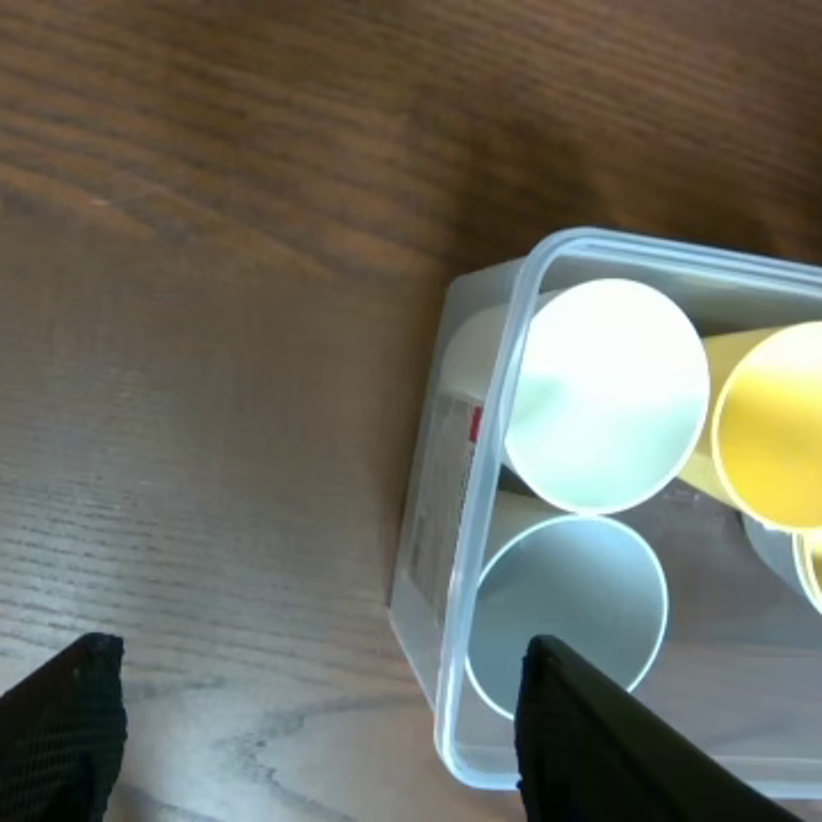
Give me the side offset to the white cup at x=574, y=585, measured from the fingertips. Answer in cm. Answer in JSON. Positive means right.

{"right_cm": 10.6}

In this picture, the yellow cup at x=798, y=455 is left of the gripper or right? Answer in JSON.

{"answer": "right"}

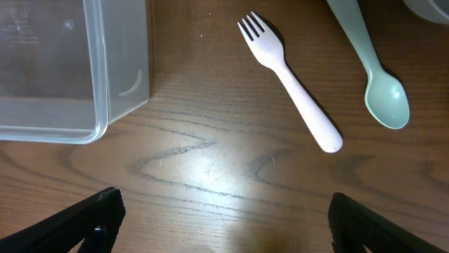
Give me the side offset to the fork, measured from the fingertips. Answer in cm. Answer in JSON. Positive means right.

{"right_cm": 3.5}

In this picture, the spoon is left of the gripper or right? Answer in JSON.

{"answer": "right"}

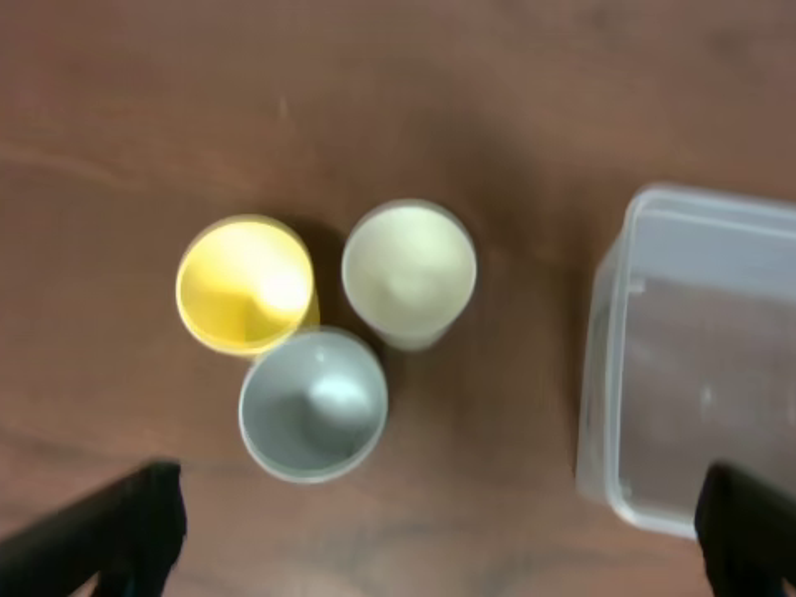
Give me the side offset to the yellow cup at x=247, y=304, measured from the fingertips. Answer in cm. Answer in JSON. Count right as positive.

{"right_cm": -13.0}

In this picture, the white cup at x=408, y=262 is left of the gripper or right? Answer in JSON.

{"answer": "left"}

